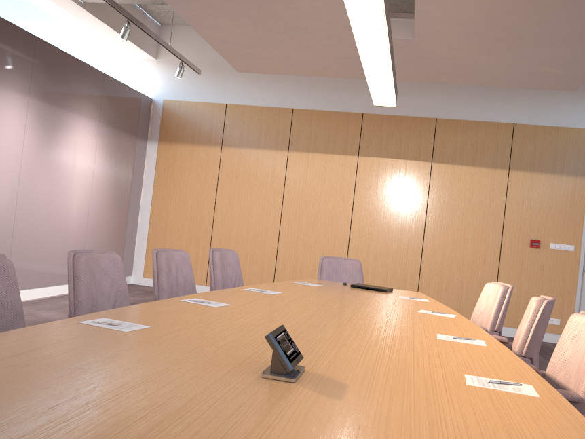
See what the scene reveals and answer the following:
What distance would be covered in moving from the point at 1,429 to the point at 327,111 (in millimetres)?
8363

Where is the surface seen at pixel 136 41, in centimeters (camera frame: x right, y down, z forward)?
(-237, -270, 907)

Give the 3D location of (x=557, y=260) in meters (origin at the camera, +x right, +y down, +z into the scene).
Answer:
(3.72, 0.58, 8.52)

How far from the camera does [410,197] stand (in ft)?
29.3

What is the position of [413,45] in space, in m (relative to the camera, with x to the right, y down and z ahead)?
(1.17, -1.69, 5.84)

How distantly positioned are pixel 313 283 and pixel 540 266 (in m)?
4.71

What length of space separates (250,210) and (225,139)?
3.96 ft

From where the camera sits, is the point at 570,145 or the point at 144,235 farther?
the point at 144,235

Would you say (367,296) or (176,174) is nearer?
(367,296)

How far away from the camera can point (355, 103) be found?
9149 millimetres

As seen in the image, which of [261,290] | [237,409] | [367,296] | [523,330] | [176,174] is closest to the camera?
[237,409]

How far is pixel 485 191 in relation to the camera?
28.7ft

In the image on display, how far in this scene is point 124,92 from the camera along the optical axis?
29.1 feet

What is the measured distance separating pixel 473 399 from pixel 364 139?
7.46m

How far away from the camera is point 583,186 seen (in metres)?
8.48

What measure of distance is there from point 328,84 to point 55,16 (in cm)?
396

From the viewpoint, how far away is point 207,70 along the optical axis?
31.6 ft

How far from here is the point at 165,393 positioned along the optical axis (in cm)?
156

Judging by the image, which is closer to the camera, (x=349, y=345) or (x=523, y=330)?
(x=349, y=345)

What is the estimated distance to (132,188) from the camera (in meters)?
9.46

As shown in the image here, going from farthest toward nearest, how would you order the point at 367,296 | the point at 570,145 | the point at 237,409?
the point at 570,145
the point at 367,296
the point at 237,409

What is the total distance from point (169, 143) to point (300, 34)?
4.38 metres

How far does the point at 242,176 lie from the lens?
9452 mm
